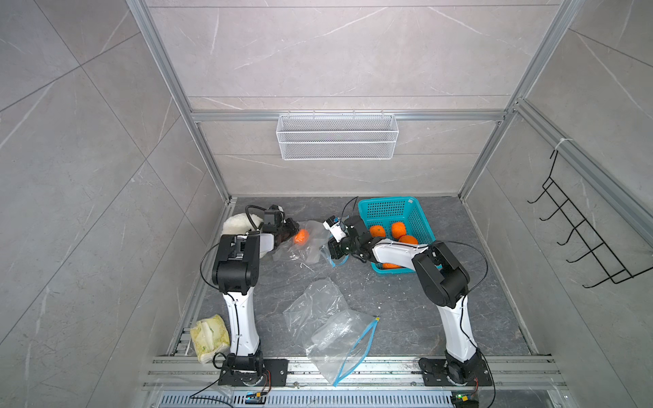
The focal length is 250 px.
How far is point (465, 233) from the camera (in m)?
1.086
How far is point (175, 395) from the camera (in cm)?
71.9
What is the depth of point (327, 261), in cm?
88.1
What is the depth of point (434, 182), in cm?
119.9
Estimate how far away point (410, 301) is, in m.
0.894
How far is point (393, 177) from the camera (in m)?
1.179
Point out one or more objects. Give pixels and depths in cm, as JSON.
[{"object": "clear zip-top bag blue seal", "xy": [333, 337], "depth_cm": 77.0}, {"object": "yellow plush toy", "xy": [210, 335], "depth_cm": 79.1}, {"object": "aluminium mounting rail", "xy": [169, 373], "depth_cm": 76.4}]
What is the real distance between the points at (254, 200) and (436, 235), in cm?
86.3
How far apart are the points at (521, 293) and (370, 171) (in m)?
0.758
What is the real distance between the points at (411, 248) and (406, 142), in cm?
58.2
